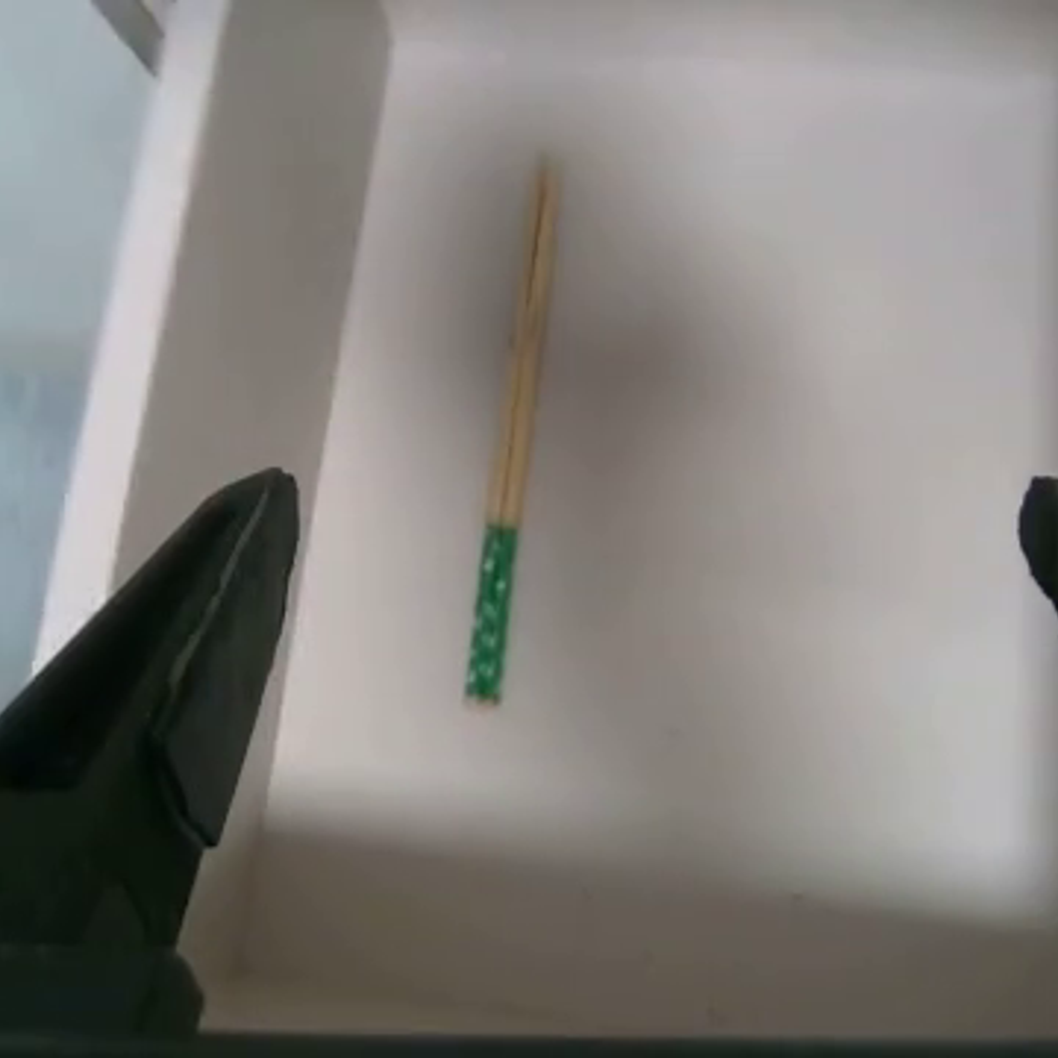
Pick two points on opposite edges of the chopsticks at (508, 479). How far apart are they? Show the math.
Actual span ≈ 22.5 cm
Opposite edges: (480, 704), (548, 164)
Apparent span = √((548 − 480)² + (704 − 164)²) = 544 px
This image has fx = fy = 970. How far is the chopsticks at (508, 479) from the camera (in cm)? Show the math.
Depth = focal length × actual span ÷ apparent span = 970 × 22.5 ÷ 544 = 40.1 cm
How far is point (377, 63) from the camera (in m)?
0.396
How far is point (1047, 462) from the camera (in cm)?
37.7
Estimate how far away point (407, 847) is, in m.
0.389
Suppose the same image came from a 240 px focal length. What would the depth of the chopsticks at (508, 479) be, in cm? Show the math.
Depth = focal length × actual span ÷ apparent span = 240 × 22.5 ÷ 544 = 9.9 cm
